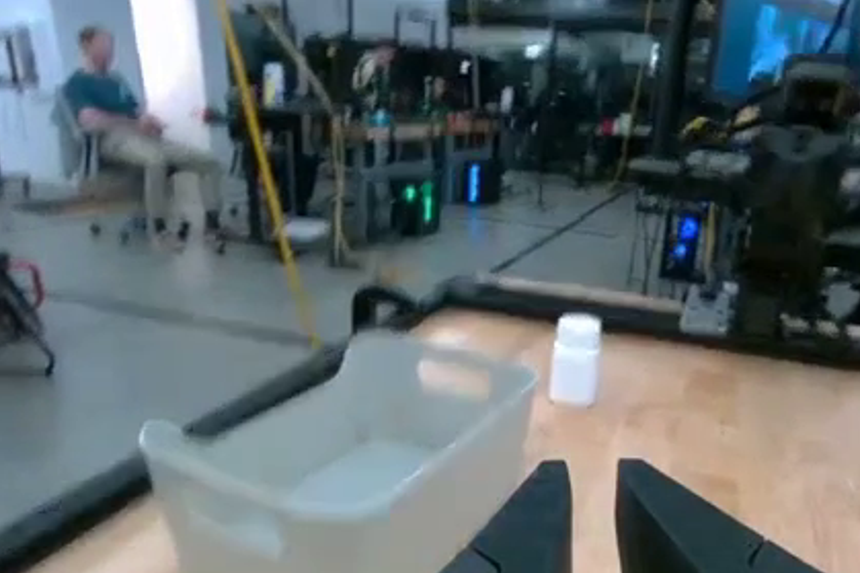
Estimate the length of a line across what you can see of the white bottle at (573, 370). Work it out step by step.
Actual size ≈ 7.5 cm
Opposite edges: (571, 403), (579, 315)
Size in pixels = sqrt((579 - 571)^2 + (403 - 315)^2) = 88 px
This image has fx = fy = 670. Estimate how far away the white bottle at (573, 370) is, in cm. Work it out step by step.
Depth = focal length * actual size / size in pixels = 670 * 7.5 / 88 = 57.1 cm
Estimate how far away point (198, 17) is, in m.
4.423
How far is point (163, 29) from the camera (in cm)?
439.7
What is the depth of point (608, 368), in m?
0.661
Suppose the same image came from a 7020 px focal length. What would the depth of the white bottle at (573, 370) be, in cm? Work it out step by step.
Depth = focal length * actual size / size in pixels = 7020 * 7.5 / 88 = 598.3 cm
